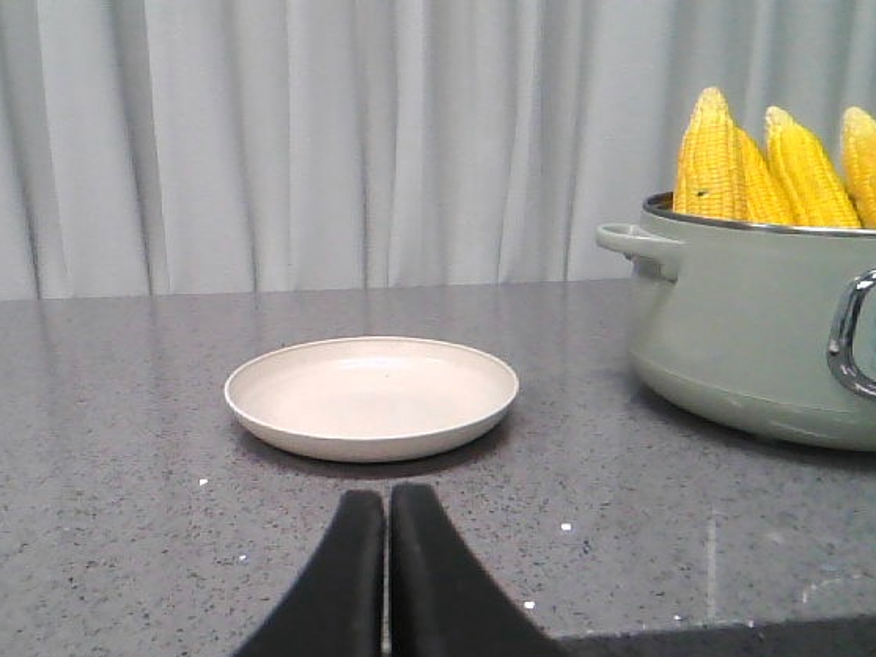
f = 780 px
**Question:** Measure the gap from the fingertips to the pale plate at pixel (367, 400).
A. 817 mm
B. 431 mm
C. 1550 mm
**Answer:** B

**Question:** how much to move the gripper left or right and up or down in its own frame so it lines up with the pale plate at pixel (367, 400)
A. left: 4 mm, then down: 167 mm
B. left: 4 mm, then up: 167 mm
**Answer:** A

